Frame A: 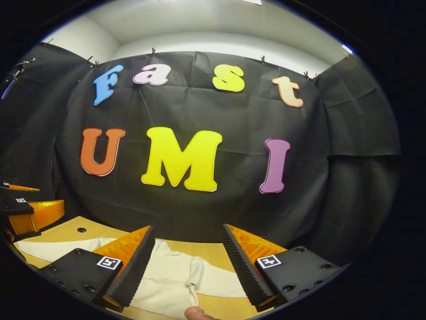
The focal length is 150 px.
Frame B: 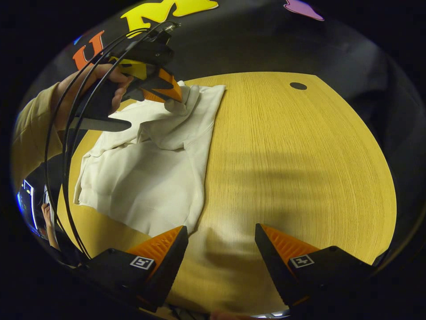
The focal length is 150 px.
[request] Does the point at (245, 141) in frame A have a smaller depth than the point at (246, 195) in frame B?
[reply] no
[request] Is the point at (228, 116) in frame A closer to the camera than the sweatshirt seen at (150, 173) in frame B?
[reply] no
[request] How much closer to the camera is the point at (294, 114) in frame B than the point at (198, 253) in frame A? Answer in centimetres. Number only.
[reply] 27.3
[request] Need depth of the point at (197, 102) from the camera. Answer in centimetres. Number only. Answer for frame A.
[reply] 71.4
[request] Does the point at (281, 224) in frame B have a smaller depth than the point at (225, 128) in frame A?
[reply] yes
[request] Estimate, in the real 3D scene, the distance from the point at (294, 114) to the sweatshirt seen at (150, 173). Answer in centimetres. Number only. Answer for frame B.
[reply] 32.7
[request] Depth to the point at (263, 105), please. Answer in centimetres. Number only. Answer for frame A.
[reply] 76.0
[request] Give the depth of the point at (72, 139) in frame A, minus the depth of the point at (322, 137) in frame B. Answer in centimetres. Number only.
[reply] 34.9
